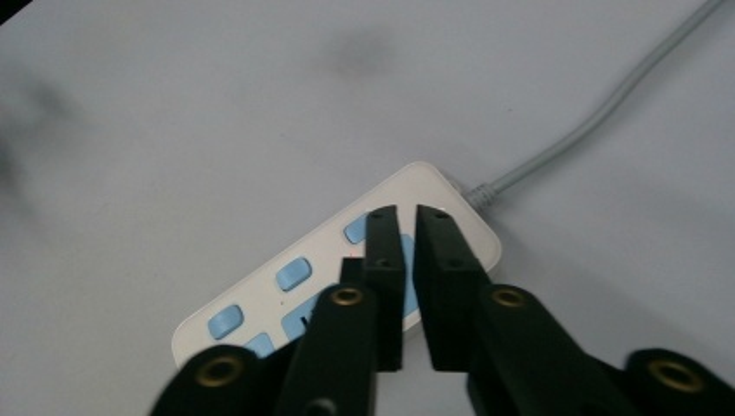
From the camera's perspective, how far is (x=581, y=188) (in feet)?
0.673

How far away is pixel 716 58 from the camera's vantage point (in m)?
0.215

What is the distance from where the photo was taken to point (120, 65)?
352mm

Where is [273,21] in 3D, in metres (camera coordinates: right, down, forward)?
(-0.081, -0.160, 0.323)

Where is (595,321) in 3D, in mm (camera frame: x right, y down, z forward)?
(109, 54, 179)

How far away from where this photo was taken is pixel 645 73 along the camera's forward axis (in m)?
0.222

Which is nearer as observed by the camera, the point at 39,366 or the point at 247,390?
the point at 247,390

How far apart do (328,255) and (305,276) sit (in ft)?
0.050

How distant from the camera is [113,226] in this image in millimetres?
273

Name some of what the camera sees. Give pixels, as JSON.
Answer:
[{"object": "cable", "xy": [607, 111]}]

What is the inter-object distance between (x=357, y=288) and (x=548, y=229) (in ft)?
0.534

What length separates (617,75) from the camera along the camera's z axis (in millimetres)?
226

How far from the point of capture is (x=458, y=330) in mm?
76

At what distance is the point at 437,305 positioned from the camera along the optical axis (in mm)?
76

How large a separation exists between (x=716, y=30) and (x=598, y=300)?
7.17 inches

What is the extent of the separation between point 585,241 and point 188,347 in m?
0.211

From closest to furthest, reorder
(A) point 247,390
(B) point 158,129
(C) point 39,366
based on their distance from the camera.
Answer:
(A) point 247,390, (C) point 39,366, (B) point 158,129

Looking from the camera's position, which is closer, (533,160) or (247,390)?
(247,390)
